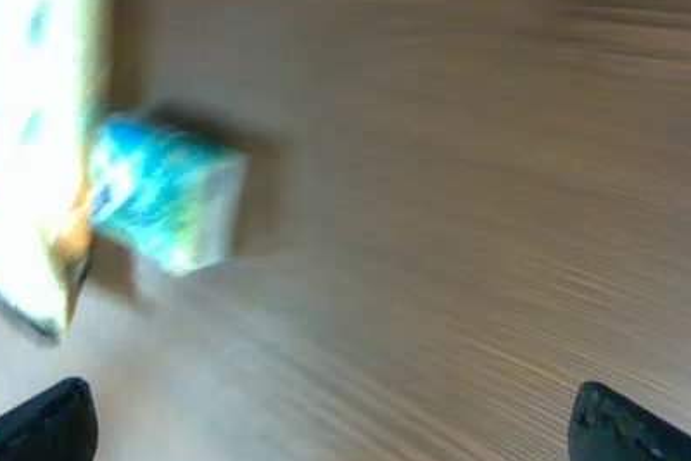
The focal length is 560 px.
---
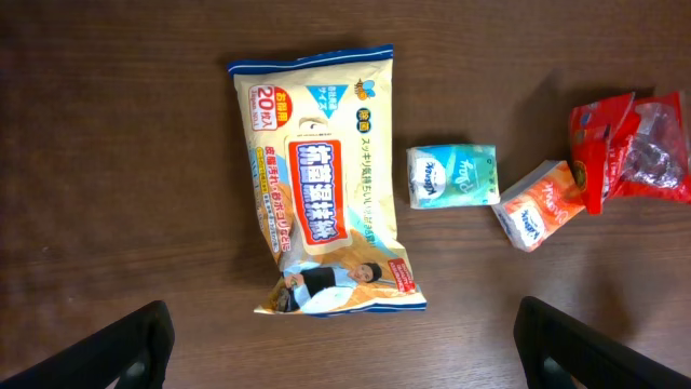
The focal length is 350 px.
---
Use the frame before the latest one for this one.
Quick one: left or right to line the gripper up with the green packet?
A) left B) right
A
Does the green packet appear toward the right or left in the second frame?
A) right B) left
A
